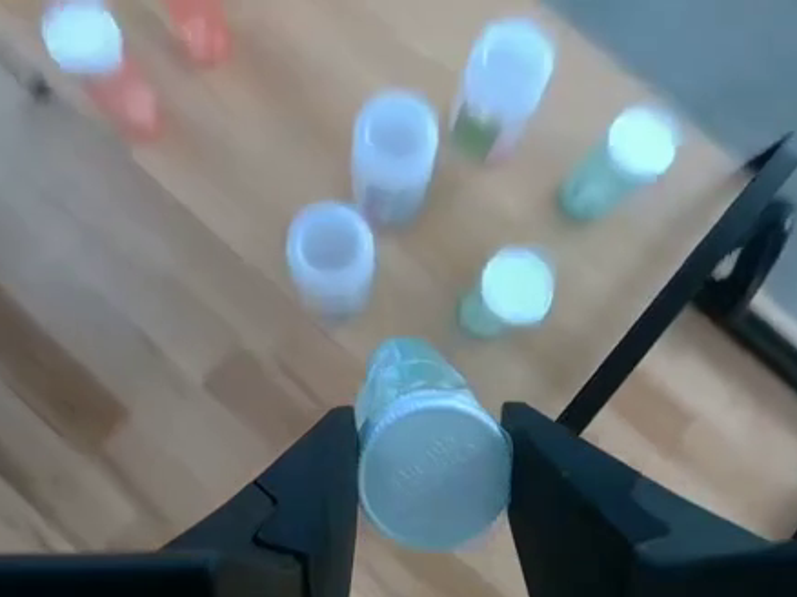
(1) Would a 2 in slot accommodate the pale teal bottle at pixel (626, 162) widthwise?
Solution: yes
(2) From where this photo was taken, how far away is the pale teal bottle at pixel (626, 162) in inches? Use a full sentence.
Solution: From the viewpoint of this photo, the pale teal bottle at pixel (626, 162) is 8.5 in away.
